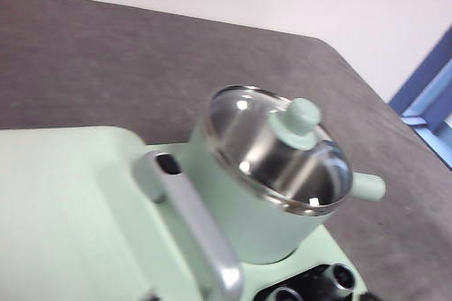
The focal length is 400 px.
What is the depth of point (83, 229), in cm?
28.8
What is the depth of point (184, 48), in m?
0.705
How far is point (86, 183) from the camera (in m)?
0.314
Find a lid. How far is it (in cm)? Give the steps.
Location: (267, 138)
Opposite edges: (216, 94), (344, 196)
Size in pixels = √((344 − 216)² + (196 − 94)²) = 164 px
Actual size ≈ 15.2 cm
Depth = focal length × actual size / size in pixels = 400 × 15.2 / 164 = 37.1 cm
